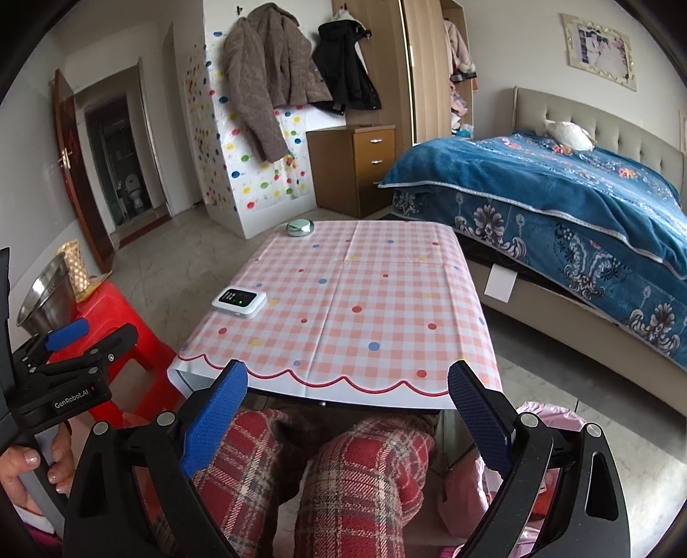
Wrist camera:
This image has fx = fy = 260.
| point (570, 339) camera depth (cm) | 57.7 |
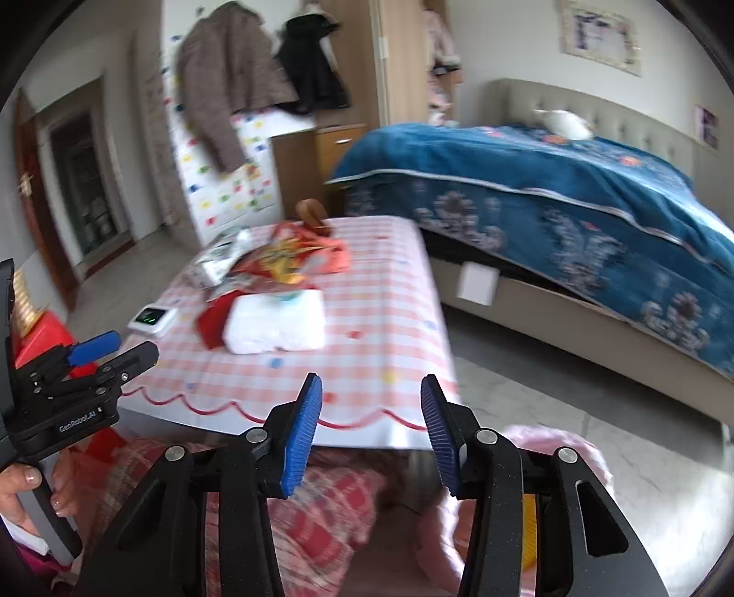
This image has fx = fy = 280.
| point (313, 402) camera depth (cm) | 10.5 |
